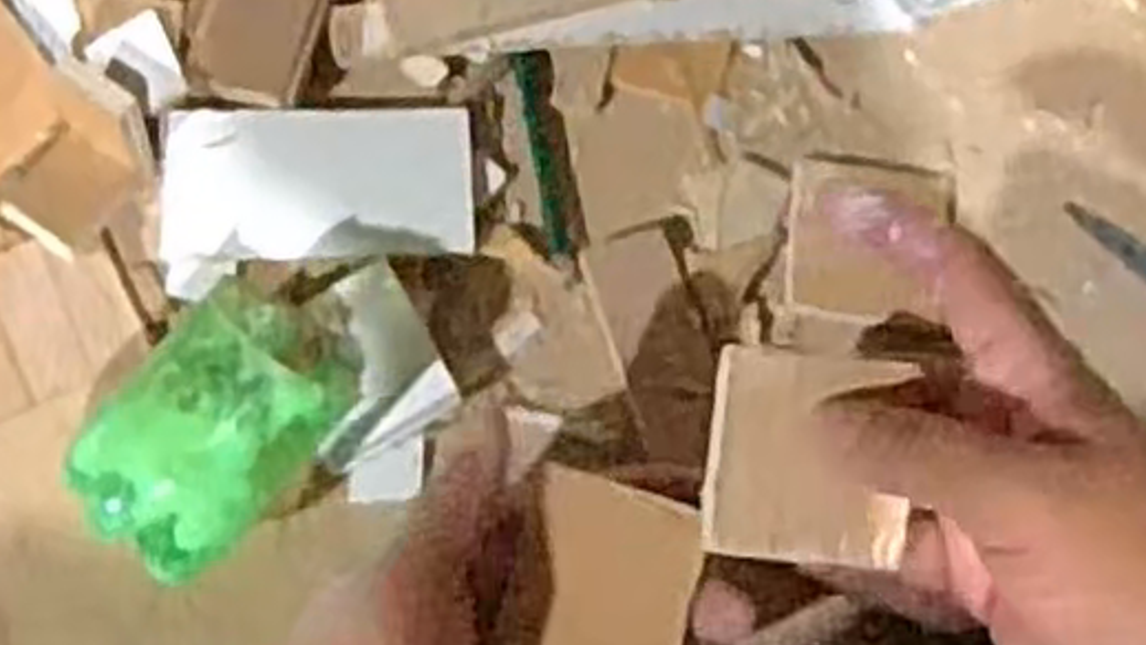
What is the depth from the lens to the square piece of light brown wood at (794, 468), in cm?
39.1
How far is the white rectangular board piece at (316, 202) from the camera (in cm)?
51.2
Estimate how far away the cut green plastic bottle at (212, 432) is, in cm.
46.4
